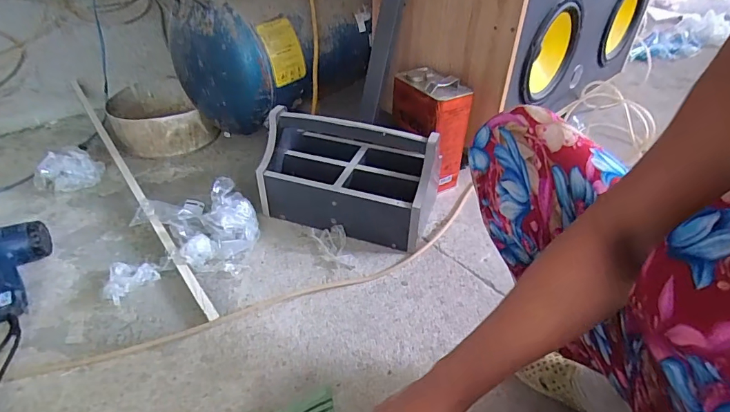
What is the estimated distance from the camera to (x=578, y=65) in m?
1.059

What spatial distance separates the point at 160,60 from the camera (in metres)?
1.330

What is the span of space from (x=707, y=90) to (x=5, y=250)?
95.0 cm

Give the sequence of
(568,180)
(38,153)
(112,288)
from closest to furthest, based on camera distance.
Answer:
(568,180)
(112,288)
(38,153)

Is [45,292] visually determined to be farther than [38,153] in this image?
No

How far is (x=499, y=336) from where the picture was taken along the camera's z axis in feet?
1.212

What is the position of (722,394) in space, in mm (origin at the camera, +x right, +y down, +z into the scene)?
(179, 94, 213)

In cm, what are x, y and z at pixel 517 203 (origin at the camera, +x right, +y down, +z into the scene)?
(16.2, -0.3, 45.2)

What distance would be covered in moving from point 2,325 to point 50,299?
7.1 centimetres

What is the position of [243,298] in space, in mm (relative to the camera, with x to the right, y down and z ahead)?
(-213, 162, 746)

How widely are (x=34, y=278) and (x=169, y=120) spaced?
432 mm

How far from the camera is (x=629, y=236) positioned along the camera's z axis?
12.57 inches

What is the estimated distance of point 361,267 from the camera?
804 millimetres

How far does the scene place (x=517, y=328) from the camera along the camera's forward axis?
0.363 metres

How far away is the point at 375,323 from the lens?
2.335 feet

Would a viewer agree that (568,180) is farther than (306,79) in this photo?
No

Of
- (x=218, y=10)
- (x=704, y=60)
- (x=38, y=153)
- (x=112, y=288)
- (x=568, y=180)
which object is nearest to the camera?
(x=568, y=180)

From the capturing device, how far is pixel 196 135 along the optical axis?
1070mm

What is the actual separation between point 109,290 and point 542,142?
703 millimetres

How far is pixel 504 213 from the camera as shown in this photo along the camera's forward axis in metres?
0.462

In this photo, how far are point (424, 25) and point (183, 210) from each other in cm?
63.0

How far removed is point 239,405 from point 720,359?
22.07 inches

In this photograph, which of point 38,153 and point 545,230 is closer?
point 545,230
